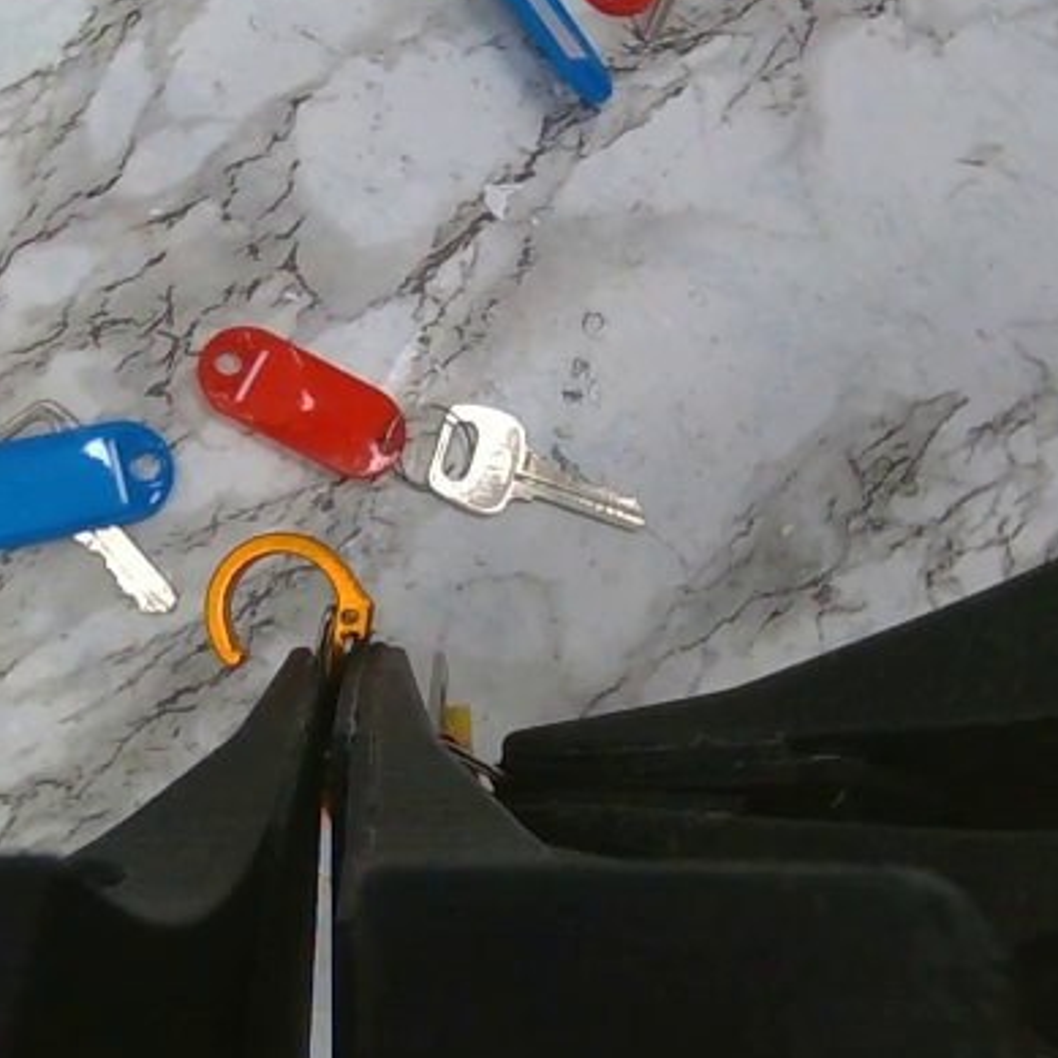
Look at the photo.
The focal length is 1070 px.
**Of the two sideways gaps around the red-tagged key near <259, 382>, is the gap to the left border the smaller one?**
yes

**If a spotlight sweeping sideways lit the red-tagged key near <259, 382> first and then the blue-tagged key near <47, 485>, which way was it moving, right or left?**
left

